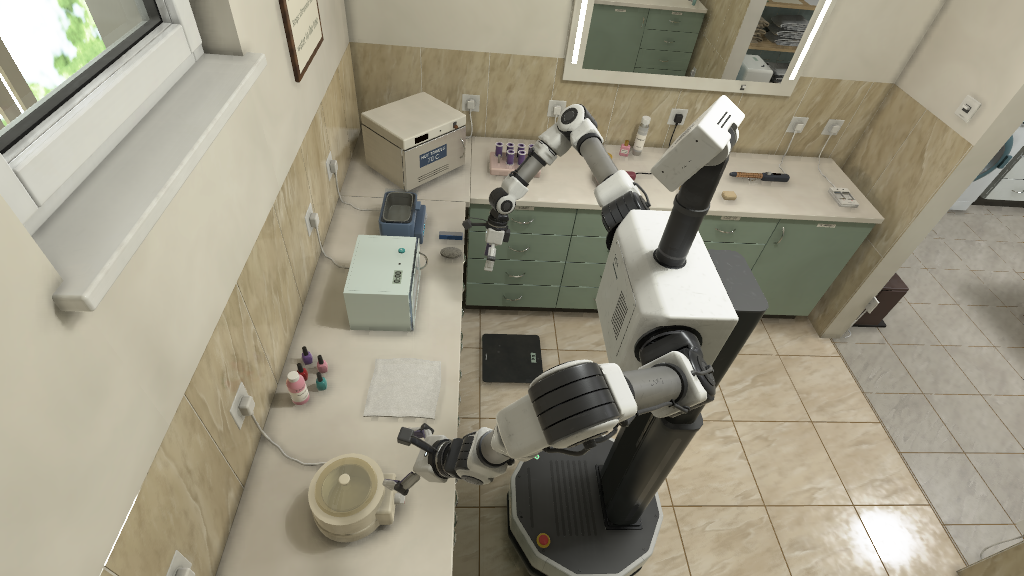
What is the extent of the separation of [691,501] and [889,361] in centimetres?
155.1

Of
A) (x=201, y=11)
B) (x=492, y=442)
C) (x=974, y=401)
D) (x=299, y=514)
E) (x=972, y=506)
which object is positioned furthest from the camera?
(x=974, y=401)

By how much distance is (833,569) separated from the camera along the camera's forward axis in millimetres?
2050

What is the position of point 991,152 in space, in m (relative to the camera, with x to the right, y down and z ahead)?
(1.934, -0.547, 2.100)

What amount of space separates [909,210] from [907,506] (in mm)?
1309

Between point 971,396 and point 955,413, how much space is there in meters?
0.194

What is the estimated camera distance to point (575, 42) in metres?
2.248

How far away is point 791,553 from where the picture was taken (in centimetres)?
207.9

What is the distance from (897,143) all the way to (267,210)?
2.718 meters

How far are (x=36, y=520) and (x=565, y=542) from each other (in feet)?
4.893

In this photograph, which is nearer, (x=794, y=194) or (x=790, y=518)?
(x=790, y=518)

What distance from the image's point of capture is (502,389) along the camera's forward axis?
8.197 feet

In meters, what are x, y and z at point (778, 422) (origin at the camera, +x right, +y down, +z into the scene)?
(1.284, 0.648, 2.508)

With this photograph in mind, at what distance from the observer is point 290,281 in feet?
5.190

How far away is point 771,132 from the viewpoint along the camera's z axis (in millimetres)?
2632

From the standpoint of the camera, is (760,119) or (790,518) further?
(760,119)

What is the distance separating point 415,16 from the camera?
7.146 ft

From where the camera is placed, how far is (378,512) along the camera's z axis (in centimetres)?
120.0

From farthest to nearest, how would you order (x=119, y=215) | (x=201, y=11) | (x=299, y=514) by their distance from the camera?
(x=299, y=514), (x=201, y=11), (x=119, y=215)

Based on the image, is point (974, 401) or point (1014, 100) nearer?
point (1014, 100)

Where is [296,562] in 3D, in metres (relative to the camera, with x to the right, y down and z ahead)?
(-0.487, 0.621, 1.178)

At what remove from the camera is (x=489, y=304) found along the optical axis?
2723 mm

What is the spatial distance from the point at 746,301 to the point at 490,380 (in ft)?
5.235
